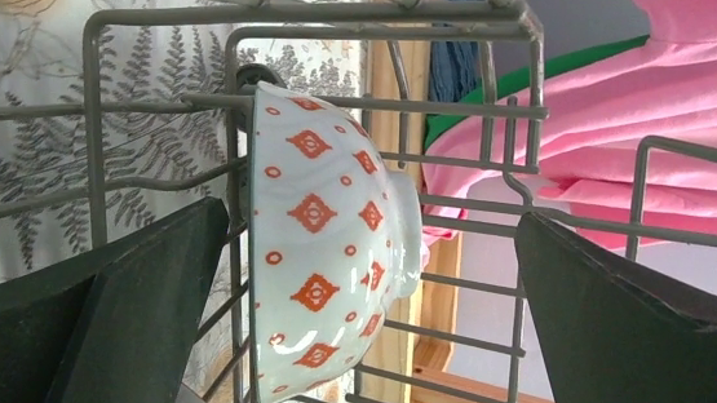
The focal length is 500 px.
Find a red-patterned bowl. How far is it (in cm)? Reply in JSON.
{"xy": [337, 218], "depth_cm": 14.4}
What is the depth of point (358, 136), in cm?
16.7
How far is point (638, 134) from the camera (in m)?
0.42
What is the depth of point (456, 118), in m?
0.41
